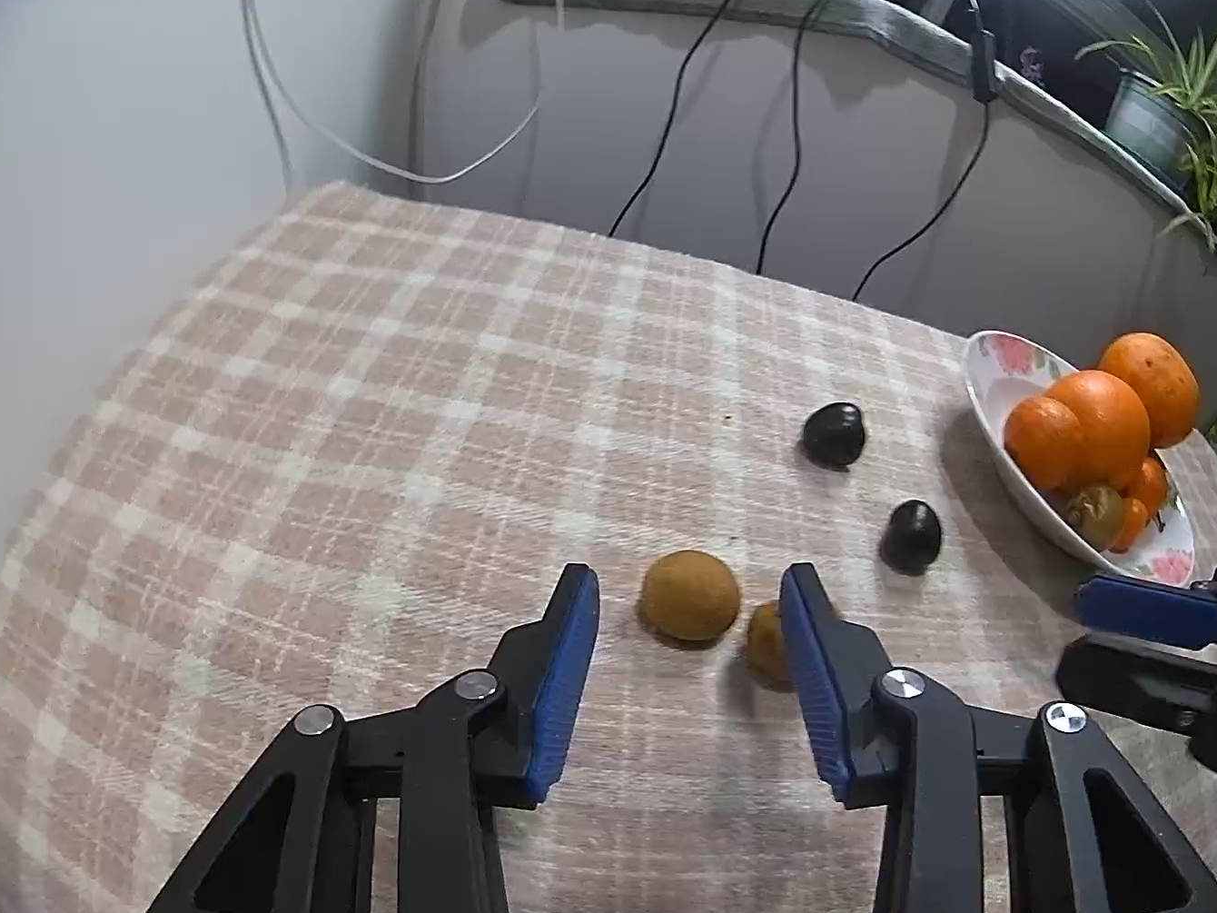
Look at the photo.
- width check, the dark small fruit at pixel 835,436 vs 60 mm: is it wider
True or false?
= False.
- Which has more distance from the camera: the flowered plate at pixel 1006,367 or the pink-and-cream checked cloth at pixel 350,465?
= flowered plate
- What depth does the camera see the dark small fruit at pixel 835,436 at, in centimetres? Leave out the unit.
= 21
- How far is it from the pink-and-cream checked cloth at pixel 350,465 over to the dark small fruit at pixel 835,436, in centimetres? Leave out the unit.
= 17
